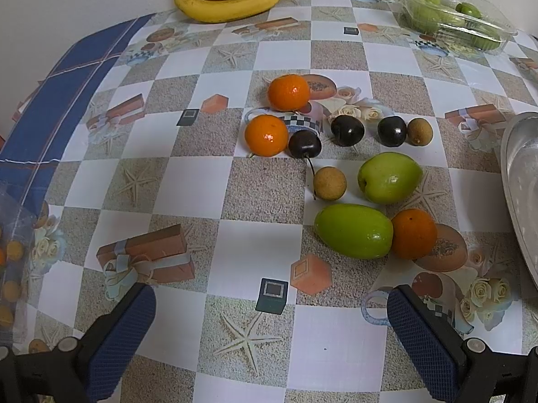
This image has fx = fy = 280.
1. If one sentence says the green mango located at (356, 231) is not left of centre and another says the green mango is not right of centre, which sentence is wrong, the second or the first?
the second
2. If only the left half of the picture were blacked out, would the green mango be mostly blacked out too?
no
